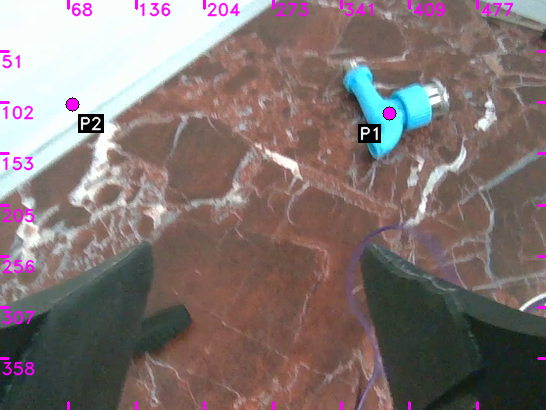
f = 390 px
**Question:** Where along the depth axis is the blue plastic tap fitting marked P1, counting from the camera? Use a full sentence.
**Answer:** Along the camera's viewing axis, the blue plastic tap fitting marked P1 is 342 millimeters out.

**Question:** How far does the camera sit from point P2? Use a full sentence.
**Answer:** Point P2 has a depth from the camera of 345 millimeters.

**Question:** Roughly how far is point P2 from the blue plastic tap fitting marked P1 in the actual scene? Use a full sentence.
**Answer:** The actual distance between point P2 and the blue plastic tap fitting marked P1 is close to 289 millimeters.

